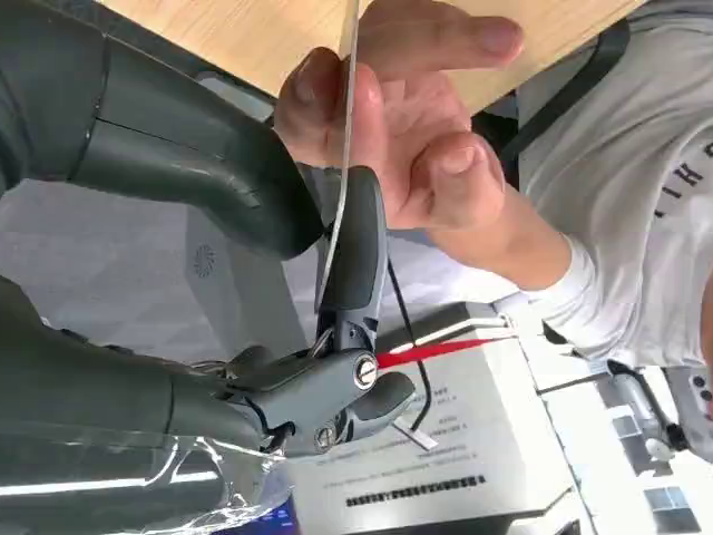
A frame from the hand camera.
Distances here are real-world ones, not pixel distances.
distance from the point at <339, 467> to the point at <606, 164> is roughly 229.6 inches
The distance separating the point at <670, 304> and the point at <651, 252> is roughly 3.0 inches.
Comparing how far the point at <339, 467> and the point at <644, 197> are from the camera, the farther is the point at <339, 467>.
A string stretched from the point at <695, 233> to the point at <644, 197> would measure 3.1 inches.
